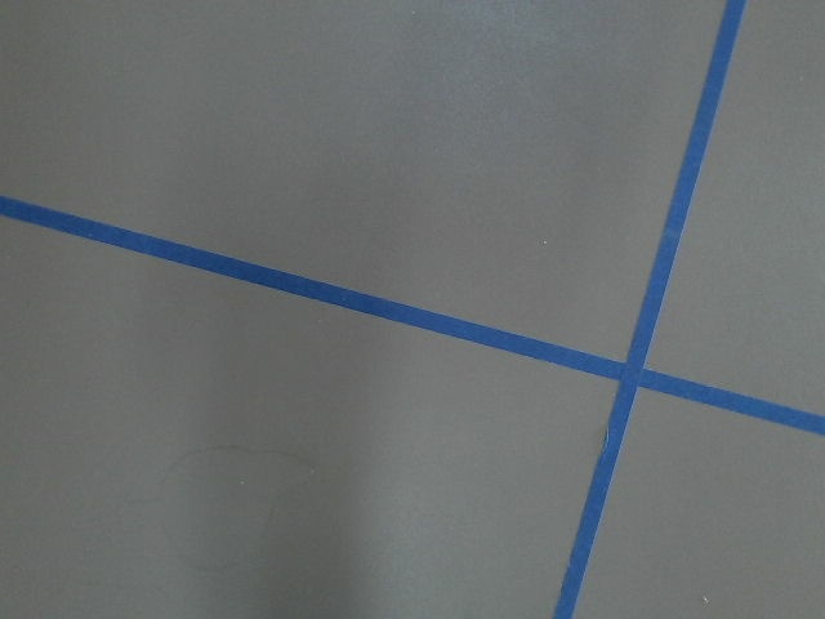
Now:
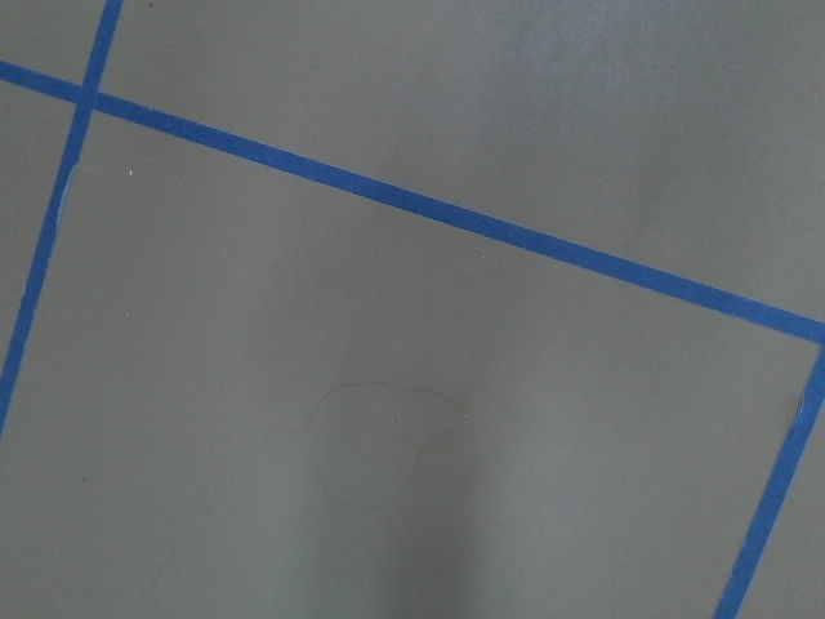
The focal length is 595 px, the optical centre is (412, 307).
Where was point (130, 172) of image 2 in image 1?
out of view
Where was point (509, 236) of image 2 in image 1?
[342, 300]
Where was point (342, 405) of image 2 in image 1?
[192, 471]
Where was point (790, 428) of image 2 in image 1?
[600, 457]
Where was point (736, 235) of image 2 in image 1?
[541, 289]
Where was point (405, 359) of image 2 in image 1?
[251, 421]
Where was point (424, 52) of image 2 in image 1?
[251, 131]
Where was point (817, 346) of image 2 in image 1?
[616, 382]
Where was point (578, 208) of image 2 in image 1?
[402, 271]
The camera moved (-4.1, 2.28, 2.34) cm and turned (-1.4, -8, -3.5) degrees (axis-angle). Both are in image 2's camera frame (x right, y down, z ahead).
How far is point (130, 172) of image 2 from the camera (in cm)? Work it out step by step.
Same point in image 1: out of view, so can't triangulate
Depth ~ 32.1 cm
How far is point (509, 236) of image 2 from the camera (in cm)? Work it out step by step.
Same point in image 1: (342, 300)
Lens distortion: small
Corrected for the turn = (342, 300) rotated by (1.4, 8, 3.5) degrees = (426, 284)
Shift in x = 426 - 509 = -83 px
Pixels from centre = 426 - 412 = 14 px
Depth = (focal length * move right - pixels from centre * move ahead) / shift = (595 * (-4.1) - 14 * 2.34) / (-83) = (-2439.5 - 32.76) / (-83) = -2472.26 / (-83) = 29.8 cm
